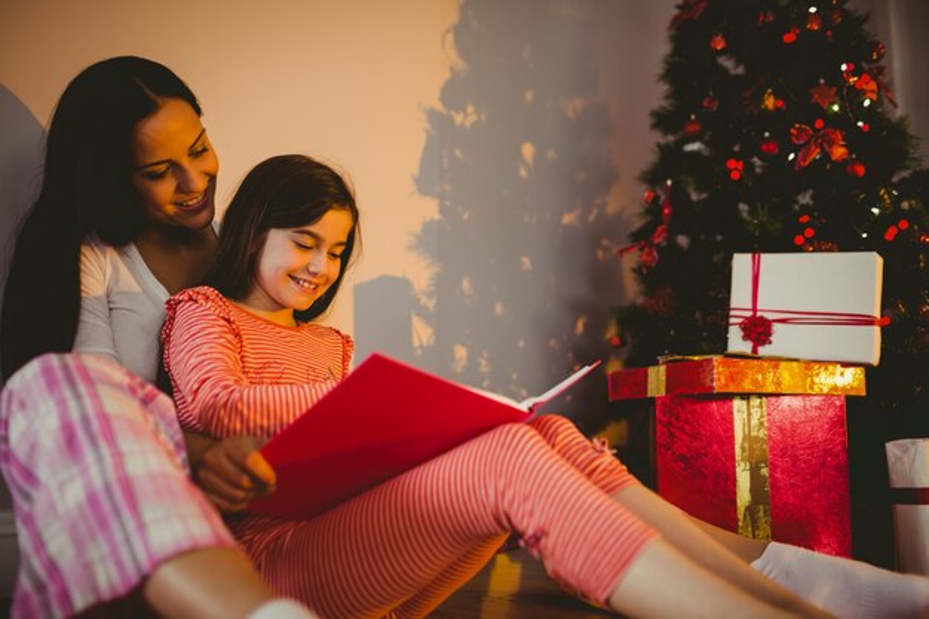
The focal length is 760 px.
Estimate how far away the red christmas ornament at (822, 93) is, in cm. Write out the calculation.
Edge pixels: (811, 89), (836, 102)
Actual span: about 6.2 cm
Apparent span = sqrt((836 - 811)^2 + (102 - 89)^2) = 28 px
Distance from the camera = focal length * actual span / apparent span = 760 * 6.2 / 28 = 168.3 cm
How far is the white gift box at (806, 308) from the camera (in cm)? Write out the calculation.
Edge pixels: (728, 322), (886, 322)
Actual span: about 29.3 cm
Apparent span = 886 - 728 = 158 px
Distance from the camera = focal length * actual span / apparent span = 760 * 29.3 / 158 = 140.9 cm
